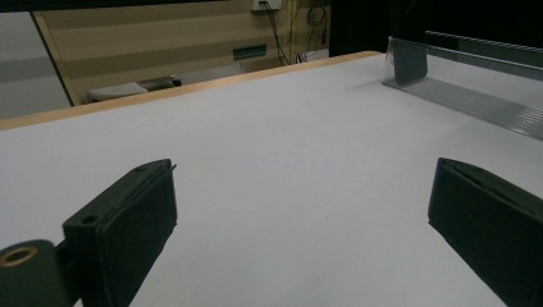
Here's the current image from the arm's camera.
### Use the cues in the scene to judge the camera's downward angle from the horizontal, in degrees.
33

